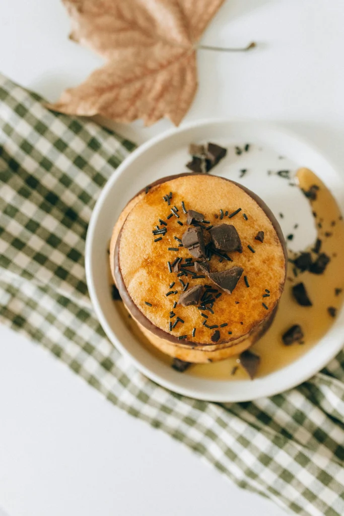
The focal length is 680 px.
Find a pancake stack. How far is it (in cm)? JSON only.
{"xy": [199, 266], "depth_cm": 39.2}
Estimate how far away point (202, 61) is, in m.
0.489
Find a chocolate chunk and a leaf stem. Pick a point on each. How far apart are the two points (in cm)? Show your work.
Chocolate chunk: at (226, 238), depth: about 39.0 cm
Leaf stem: at (227, 49), depth: about 48.7 cm
Offset in the image plane: about 13.8 cm
Depth offset = 48.7 - 39.0 = 9.7 cm
Straight-line distance = sqrt(offset in the image plane^2 + depth offset^2) = sqrt(13.8^2 + 9.7^2) = 16.9 cm
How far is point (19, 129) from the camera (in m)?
0.472
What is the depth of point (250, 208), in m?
0.416
